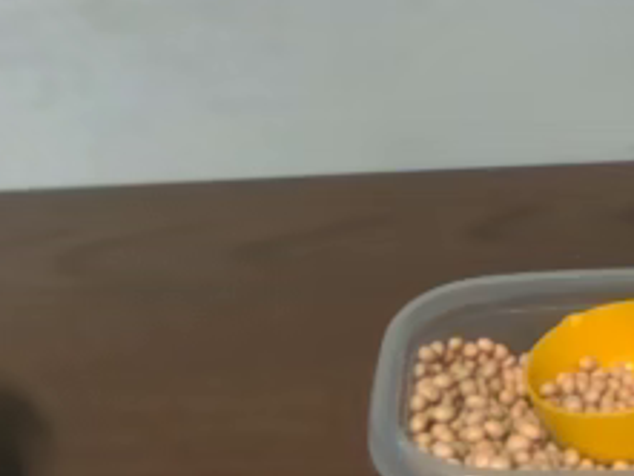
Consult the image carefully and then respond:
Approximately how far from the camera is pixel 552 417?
268 millimetres

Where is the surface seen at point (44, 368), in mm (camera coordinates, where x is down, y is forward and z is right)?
(64, 472, -128)

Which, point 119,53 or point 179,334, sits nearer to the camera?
point 179,334

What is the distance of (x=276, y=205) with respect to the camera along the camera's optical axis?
1.990 ft

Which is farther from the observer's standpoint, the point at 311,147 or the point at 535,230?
the point at 311,147

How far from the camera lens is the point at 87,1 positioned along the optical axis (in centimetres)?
60.7

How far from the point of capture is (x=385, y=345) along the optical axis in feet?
1.016

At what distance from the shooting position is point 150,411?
0.425m

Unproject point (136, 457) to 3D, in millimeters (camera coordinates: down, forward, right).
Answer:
(91, 396, -73)

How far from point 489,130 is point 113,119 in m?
0.244

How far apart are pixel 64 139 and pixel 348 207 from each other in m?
0.199

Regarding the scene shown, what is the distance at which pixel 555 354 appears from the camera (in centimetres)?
30.1

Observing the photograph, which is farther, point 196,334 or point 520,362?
point 196,334

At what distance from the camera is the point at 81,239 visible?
60.2 cm

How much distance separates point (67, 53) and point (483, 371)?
1.350 feet

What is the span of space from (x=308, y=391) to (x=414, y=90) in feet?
0.832

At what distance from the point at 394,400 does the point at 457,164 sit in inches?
14.05

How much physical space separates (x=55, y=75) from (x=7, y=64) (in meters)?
0.030

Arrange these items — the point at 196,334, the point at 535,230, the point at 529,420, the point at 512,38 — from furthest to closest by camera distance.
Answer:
the point at 512,38, the point at 535,230, the point at 196,334, the point at 529,420

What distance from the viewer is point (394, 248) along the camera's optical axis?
1.741 ft

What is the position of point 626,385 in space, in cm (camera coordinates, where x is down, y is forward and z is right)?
(4.7, 28.5, 9.9)

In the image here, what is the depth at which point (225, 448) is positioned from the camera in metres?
0.392

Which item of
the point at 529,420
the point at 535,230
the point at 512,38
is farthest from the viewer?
the point at 512,38
